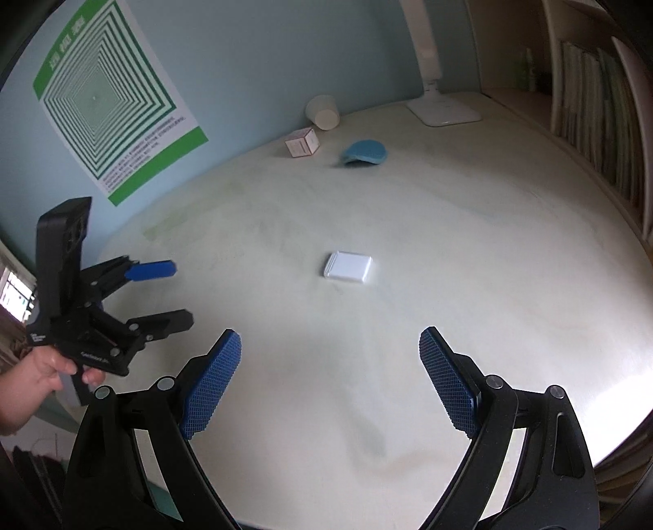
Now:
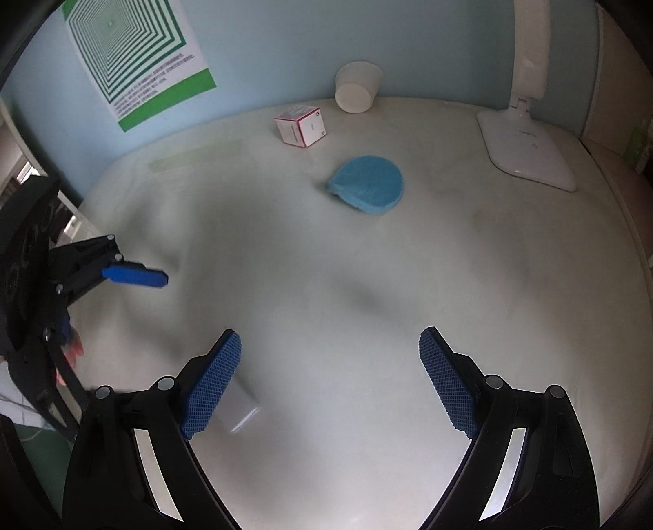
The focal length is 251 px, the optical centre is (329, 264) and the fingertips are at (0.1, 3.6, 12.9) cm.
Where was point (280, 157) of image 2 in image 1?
[296, 165]
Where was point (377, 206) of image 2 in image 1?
[379, 158]
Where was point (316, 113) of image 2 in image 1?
[312, 131]
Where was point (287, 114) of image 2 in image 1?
[293, 136]
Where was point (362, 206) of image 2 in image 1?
[372, 160]
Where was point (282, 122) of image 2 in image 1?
[292, 141]
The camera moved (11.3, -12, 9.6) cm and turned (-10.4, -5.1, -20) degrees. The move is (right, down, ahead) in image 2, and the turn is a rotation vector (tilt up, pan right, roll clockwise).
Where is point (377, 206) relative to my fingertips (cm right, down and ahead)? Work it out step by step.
Match in image 1: (379, 158)
Lens distortion: too large to triangulate
Estimated depth ≈ 18.6 cm
Right of the camera ≈ 3.6 cm
Down from the camera ≈ -4.5 cm
Offset = (right, down, depth) - fingertips = (3.6, -4.5, 18.6) - (0.1, 3.6, 12.9) = (3.5, -8.1, 5.7) cm
Between the fingers? no
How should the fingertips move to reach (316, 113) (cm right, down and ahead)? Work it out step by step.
Match in image 1: (312, 131)
Lens distortion: too large to triangulate
Estimated depth ≈ 25.2 cm
Right of the camera ≈ -1.5 cm
Down from the camera ≈ -17.5 cm
Offset = (right, down, depth) - fingertips = (-1.5, -17.5, 25.2) - (0.1, 3.6, 12.9) = (-1.6, -21.1, 12.3) cm
Between the fingers? no
